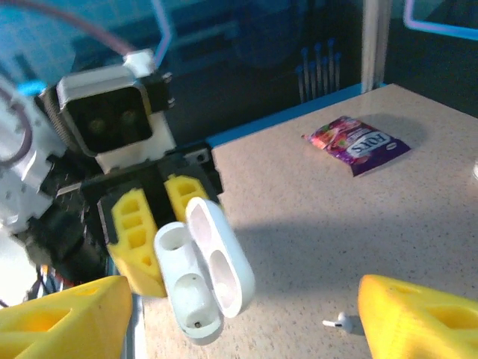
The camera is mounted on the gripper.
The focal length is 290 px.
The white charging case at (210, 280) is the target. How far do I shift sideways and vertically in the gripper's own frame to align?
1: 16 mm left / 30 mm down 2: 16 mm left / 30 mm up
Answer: 1: 16 mm left / 30 mm down
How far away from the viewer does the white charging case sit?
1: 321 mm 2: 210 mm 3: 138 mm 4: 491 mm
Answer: 3: 138 mm
